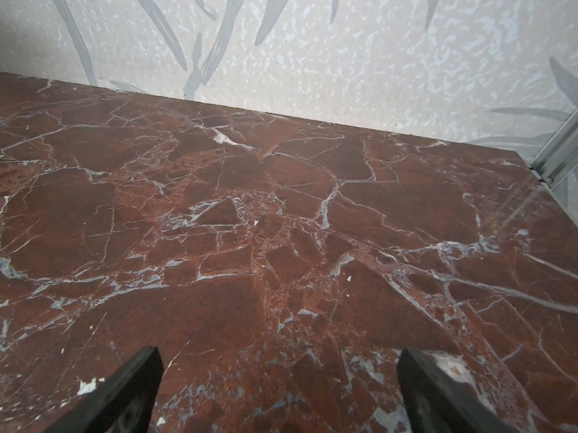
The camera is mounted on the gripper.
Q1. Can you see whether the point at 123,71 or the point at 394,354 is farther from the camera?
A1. the point at 123,71

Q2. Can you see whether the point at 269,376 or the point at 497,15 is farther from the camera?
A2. the point at 497,15

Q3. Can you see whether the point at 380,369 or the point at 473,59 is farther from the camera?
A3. the point at 473,59

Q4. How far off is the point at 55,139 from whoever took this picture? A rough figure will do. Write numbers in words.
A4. thirty-two centimetres

